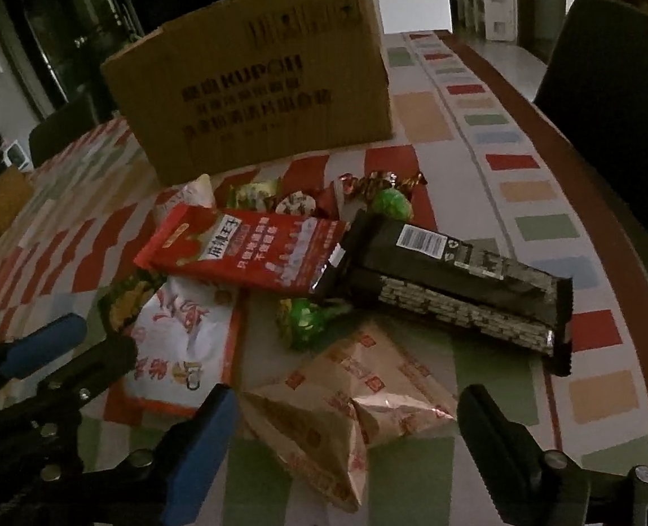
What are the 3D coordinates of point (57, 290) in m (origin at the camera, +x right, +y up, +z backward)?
(-0.275, -0.021, -0.281)

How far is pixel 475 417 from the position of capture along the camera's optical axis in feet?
0.292

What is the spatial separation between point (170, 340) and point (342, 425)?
0.348 feet

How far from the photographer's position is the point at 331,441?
0.113 meters

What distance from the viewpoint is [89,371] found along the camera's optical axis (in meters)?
0.115

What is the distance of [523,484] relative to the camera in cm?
5.7

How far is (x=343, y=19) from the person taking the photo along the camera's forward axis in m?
0.202

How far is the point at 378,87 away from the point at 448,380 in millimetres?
217

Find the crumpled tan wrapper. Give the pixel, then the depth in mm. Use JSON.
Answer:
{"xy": [349, 417], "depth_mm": 112}

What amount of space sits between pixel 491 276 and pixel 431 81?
308 mm

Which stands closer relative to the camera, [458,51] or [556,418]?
[556,418]

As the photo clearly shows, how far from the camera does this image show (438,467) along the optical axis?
0.122m

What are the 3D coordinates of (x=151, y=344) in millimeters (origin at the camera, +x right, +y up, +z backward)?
(-94, -42, -167)

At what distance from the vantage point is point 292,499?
128 millimetres

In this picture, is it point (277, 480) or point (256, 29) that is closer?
point (277, 480)

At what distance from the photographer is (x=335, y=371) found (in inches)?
5.04

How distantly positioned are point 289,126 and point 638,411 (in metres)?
0.312

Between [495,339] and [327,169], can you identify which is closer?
[495,339]
